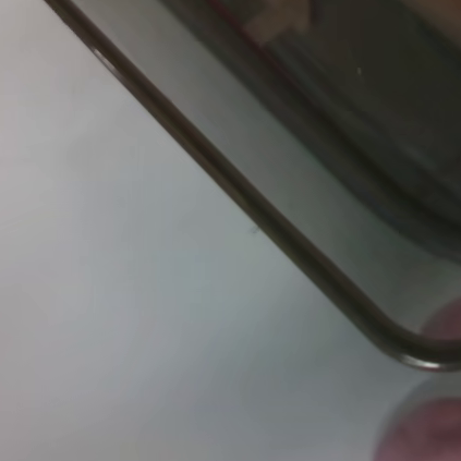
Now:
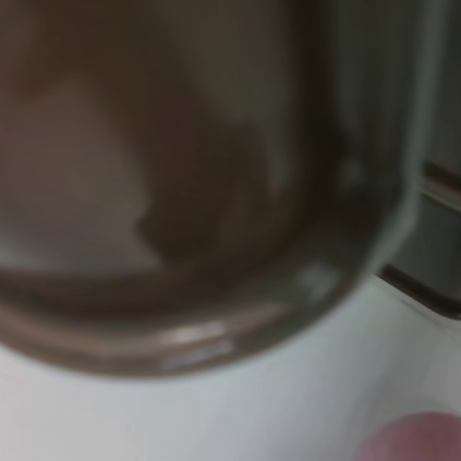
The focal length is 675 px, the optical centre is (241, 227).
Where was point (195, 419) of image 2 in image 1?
[291, 346]
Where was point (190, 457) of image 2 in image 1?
[283, 371]
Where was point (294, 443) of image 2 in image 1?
[358, 377]
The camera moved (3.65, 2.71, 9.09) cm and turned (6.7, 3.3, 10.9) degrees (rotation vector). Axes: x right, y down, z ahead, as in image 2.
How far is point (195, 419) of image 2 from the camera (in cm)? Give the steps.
Same point in image 1: (291, 346)
Lens distortion: small
With the camera's turn undone = (291, 346) rotated by (-6.7, -3.3, -10.9) degrees = (283, 420)
Shift in x = 283 - 195 = 88 px
Pixels from centre = 283 - 241 = 42 px
Depth = (focal length * move right - pixels from centre * move ahead) / shift = (675 * 3.65 - 42 * 9.09) / 88 = (2463.75 - 381.78) / 88 = 2081.97 / 88 = 23.7 cm
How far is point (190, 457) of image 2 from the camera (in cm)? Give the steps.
Same point in image 1: (283, 371)
Lens distortion: small
With the camera's turn undone = (283, 371) rotated by (-6.7, -3.3, -10.9) degrees = (280, 448)
Shift in x = 280 - 190 = 90 px
Pixels from centre = 280 - 241 = 39 px
Depth = (focal length * move right - pixels from centre * move ahead) / shift = (675 * 3.65 - 39 * 9.09) / 90 = (2463.75 - 354.51) / 90 = 2109.24 / 90 = 23.4 cm
